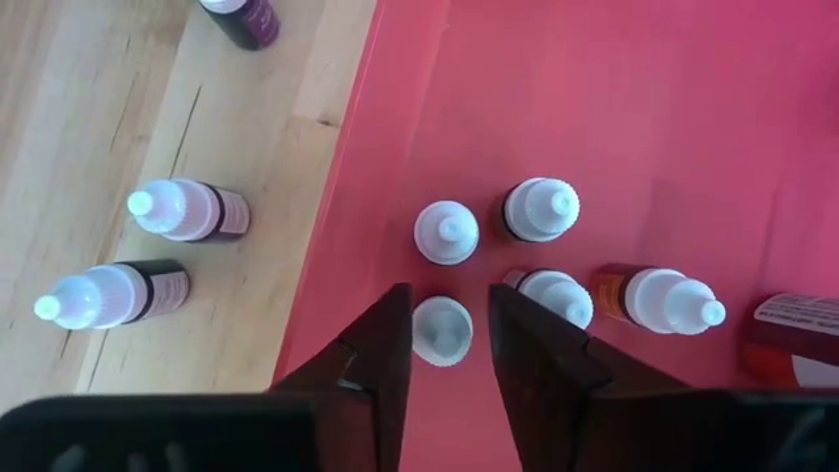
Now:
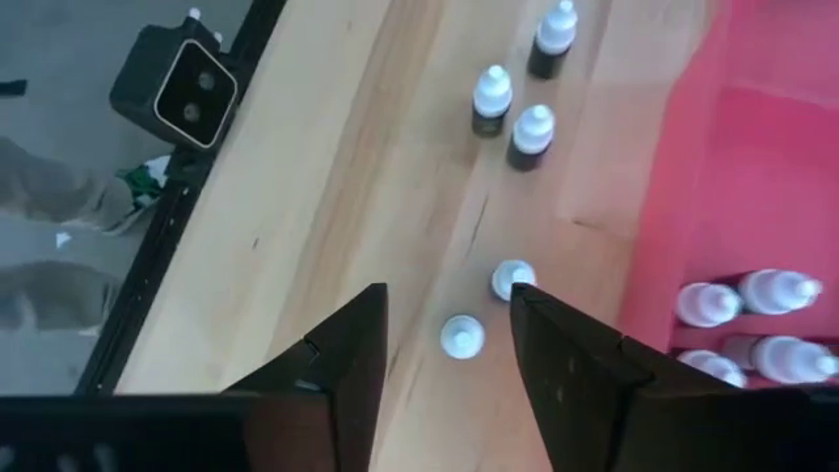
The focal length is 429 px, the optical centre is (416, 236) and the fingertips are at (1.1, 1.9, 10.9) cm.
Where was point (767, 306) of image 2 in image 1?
[528, 231]
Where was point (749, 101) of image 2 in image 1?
out of view
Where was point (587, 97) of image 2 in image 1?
out of view
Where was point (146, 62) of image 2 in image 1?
out of view
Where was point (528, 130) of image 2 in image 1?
out of view
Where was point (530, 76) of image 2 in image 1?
out of view
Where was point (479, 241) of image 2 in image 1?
[189, 151]
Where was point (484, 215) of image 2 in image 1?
[195, 113]
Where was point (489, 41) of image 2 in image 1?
out of view
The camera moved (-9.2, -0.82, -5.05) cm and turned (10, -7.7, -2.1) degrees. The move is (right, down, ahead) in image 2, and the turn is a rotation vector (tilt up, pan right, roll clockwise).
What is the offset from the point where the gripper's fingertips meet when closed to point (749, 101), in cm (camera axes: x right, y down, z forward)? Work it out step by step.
Match in image 1: out of view, so can't triangulate
Estimated depth ≈ 21.9 cm
Right of the camera ≈ 17.2 cm
Down from the camera ≈ -7.0 cm
Offset = (right, down, depth) - fingertips = (17.2, -7.0, 21.9) - (1.1, 1.9, 10.9) = (16.1, -8.9, 11.0) cm
Would closing now pinch that exact spot? no
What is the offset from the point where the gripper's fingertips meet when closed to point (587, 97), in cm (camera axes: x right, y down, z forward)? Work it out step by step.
Match in image 1: out of view, so can't triangulate
Estimated depth ≈ 22.8 cm
Right of the camera = (x - centre x) · depth / focal length = (587 - 416) · 22.8 / 429 = 9.1 cm
Down from the camera = (y - centre y) · depth / focal length = (97 - 236) · 22.8 / 429 = -7.4 cm
Offset = (right, down, depth) - fingertips = (9.1, -7.4, 22.8) - (1.1, 1.9, 10.9) = (8.0, -9.3, 11.9) cm
Would closing now pinch that exact spot? no
